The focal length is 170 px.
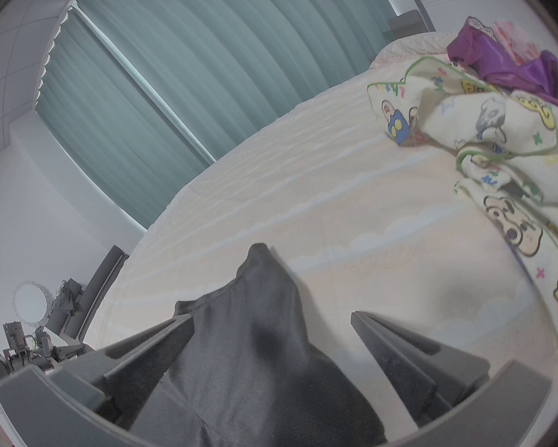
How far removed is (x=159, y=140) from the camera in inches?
49.42

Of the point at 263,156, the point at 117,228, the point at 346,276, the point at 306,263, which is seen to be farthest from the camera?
the point at 117,228

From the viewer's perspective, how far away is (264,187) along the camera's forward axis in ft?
0.986

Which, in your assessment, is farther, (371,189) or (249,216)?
(249,216)

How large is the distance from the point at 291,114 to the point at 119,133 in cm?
165.3

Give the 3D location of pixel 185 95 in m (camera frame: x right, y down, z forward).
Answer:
(-0.696, -0.986, 1.032)

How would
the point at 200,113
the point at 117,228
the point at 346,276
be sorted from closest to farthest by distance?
the point at 346,276, the point at 200,113, the point at 117,228

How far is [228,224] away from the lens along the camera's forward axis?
0.284m

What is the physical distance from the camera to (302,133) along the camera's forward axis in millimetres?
411

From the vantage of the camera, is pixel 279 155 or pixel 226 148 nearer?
pixel 279 155

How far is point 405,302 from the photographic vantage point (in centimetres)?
8.2

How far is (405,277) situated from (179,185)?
6.193 ft

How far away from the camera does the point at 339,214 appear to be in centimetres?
16.0

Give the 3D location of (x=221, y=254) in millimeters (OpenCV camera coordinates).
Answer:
(-79, 43, 230)

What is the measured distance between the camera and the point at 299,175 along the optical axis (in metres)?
0.261

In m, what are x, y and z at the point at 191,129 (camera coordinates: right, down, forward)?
(-0.705, -0.777, 1.216)

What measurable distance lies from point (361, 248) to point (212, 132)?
4.816 feet

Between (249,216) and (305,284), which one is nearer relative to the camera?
(305,284)

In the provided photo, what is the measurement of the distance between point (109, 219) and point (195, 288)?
2517 millimetres

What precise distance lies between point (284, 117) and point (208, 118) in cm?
74.9

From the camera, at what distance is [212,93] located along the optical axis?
104.0 cm

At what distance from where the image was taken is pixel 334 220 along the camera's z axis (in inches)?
6.22

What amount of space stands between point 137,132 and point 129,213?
1182 millimetres
